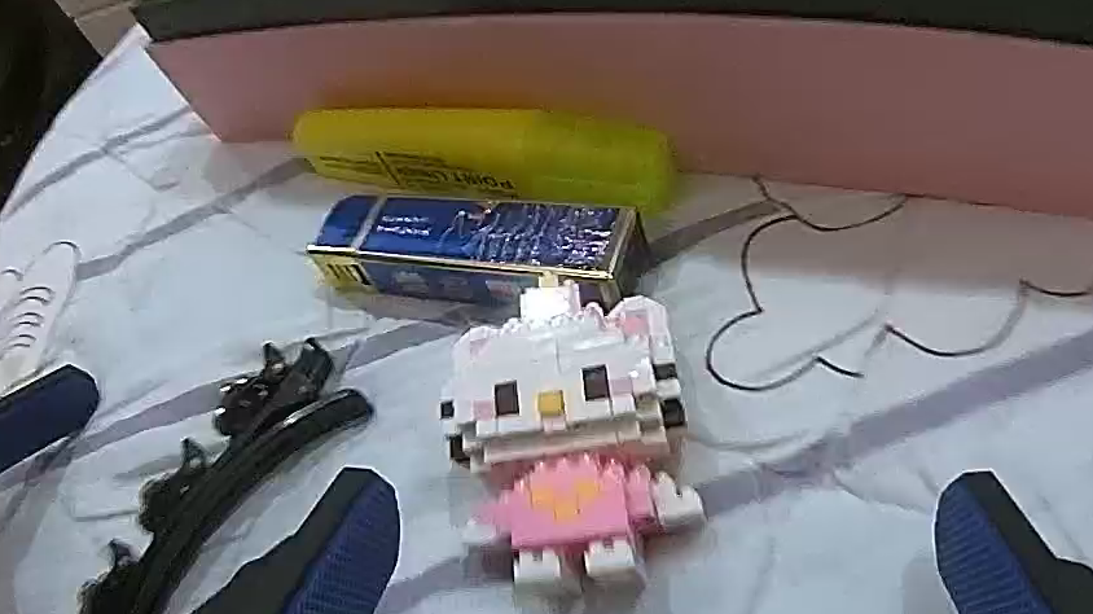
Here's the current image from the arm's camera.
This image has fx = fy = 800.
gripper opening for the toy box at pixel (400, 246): 0.9 in
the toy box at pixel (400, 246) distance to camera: 6.8 in
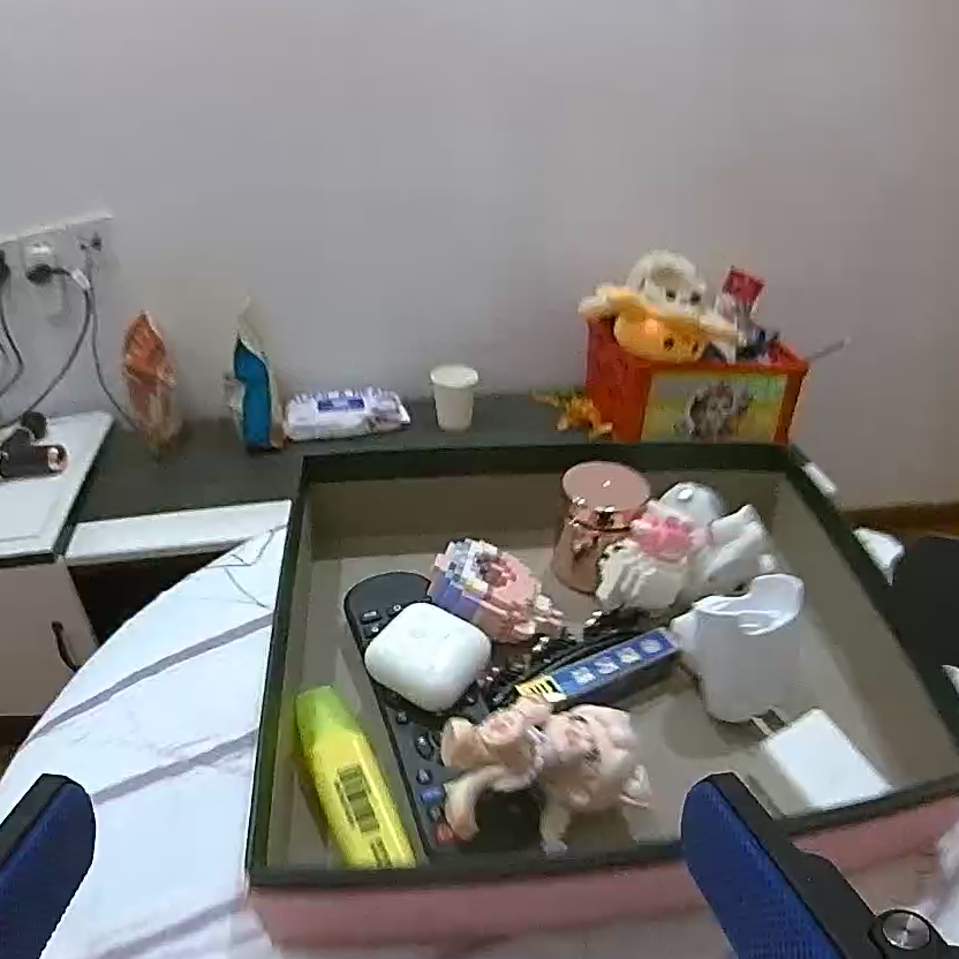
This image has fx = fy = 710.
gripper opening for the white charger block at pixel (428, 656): 1.7 in
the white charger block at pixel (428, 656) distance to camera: 11.0 in
